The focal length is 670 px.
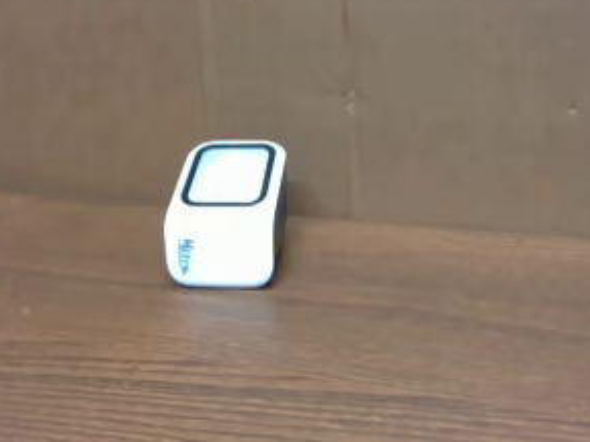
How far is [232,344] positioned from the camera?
0.466 meters

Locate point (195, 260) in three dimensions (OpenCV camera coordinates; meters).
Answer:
(-0.080, 0.032, 0.536)

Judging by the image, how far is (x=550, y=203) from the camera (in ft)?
1.967

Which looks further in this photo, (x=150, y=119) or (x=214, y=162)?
(x=150, y=119)

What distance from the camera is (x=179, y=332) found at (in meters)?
0.484

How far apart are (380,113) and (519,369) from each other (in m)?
0.284

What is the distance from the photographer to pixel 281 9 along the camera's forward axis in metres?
0.612

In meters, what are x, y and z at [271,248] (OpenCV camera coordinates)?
(-0.018, 0.022, 0.526)

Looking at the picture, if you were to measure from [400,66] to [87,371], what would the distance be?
36.7 cm

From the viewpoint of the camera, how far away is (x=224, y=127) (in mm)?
679

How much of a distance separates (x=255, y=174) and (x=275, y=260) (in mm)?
75

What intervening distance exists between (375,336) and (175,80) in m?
0.355

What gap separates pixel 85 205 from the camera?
74.3cm

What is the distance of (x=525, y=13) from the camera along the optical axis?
21.55 inches

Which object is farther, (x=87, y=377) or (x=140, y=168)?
(x=140, y=168)

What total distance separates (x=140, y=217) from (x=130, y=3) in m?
0.215

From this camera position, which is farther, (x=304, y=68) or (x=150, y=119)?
(x=150, y=119)

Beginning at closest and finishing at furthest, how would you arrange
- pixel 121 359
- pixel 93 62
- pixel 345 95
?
1. pixel 121 359
2. pixel 345 95
3. pixel 93 62

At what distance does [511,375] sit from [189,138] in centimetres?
41.6

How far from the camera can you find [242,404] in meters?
0.405

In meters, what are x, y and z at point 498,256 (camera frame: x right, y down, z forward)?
(0.175, 0.031, 0.569)

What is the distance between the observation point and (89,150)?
0.750 m

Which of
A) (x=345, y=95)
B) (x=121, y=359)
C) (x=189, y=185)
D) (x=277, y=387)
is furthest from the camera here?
(x=345, y=95)
